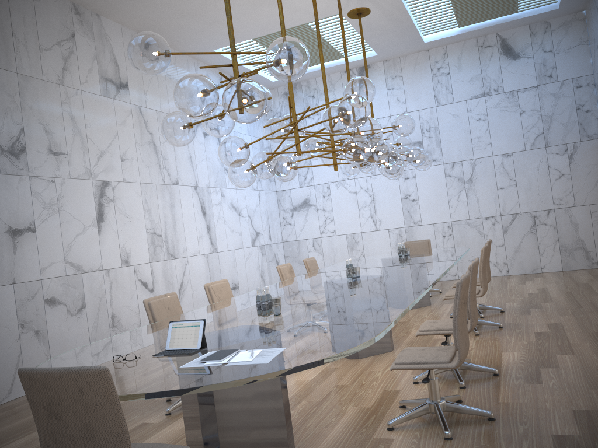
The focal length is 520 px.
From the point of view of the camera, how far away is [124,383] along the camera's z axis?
7.67 feet

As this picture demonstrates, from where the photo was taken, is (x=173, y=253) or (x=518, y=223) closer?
(x=173, y=253)

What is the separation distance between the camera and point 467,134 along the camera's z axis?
1092 cm

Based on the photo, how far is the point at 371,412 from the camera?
3.91 m

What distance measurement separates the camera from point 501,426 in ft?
11.0

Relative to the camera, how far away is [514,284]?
30.6 ft

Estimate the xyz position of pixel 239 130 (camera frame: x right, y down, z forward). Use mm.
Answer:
(-1303, -2040, 11274)

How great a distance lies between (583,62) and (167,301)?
9354mm

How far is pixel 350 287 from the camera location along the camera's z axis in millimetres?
4959

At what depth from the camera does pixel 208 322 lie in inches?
152

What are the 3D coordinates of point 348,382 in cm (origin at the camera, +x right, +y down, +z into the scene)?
(45, 145, 472)

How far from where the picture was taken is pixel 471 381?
4.31 meters

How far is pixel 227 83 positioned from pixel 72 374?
2277 millimetres

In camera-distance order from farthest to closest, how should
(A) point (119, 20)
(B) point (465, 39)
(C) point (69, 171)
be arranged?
(B) point (465, 39) > (A) point (119, 20) > (C) point (69, 171)

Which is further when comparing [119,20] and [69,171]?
[119,20]

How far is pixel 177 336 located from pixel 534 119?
379 inches

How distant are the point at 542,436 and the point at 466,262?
815cm

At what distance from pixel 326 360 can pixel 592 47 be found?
10042 millimetres

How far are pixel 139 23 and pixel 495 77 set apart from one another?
7.03 m

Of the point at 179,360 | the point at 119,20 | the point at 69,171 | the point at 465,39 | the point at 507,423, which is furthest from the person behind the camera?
the point at 465,39

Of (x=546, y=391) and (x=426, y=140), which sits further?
(x=426, y=140)

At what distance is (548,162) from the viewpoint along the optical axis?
10354 millimetres

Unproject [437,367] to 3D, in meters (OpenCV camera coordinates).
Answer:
(0.90, 0.93, 3.37)
